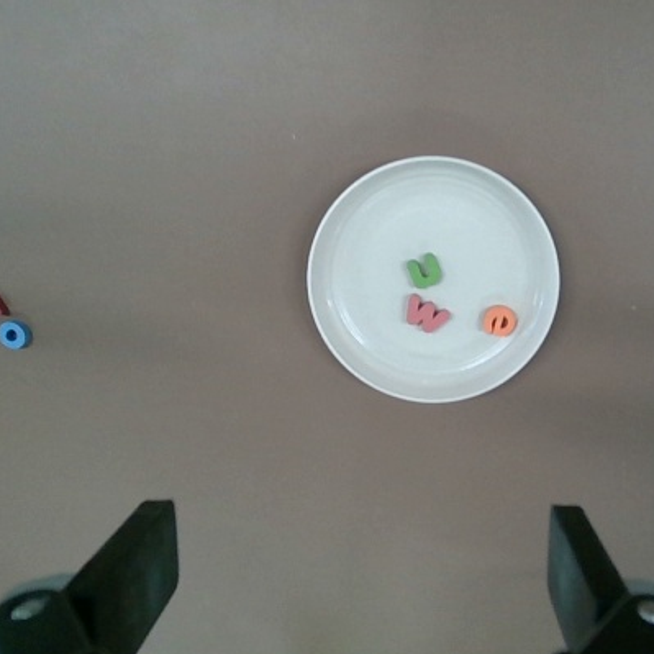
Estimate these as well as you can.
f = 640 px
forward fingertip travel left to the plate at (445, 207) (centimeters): 35.1
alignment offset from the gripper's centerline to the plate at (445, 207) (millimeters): 41 right / 83 up
